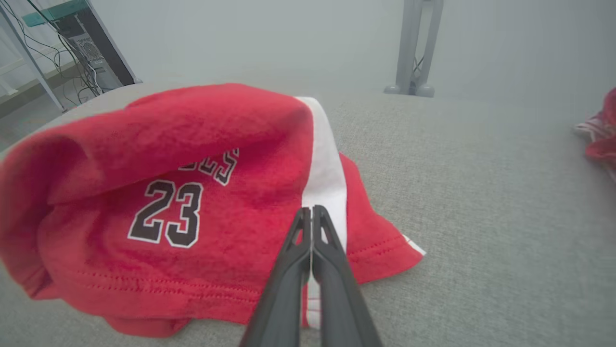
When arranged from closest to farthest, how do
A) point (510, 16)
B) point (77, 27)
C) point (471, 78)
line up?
point (510, 16)
point (471, 78)
point (77, 27)

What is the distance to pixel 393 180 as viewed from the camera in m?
0.186

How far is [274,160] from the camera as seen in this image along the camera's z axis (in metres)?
0.117

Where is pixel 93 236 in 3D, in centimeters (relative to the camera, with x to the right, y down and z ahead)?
(-10.0, 2.0, 10.7)

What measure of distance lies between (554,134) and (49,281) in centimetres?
37.9

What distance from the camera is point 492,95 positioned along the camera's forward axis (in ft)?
1.673

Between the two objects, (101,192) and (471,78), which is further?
(471,78)

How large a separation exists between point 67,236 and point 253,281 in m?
0.086

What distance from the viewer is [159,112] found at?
96 mm

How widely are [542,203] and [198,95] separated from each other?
22.3 centimetres

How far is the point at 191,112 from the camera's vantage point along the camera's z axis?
99mm

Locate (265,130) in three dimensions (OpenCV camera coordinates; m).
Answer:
(-0.019, -0.028, 0.108)

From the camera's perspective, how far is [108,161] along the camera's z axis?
0.093m

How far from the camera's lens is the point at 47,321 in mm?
151

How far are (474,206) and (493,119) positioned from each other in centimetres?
13.4

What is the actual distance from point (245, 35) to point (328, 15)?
238 millimetres

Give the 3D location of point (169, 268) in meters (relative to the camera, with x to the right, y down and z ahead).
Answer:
(-0.068, 0.037, 0.115)

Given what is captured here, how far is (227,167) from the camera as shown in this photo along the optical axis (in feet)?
0.380

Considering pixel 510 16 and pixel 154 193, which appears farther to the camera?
pixel 510 16

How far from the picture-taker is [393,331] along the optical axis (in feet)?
0.391

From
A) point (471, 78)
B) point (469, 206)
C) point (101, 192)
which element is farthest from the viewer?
point (471, 78)

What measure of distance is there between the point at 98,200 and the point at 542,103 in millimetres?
722

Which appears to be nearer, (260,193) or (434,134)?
(260,193)
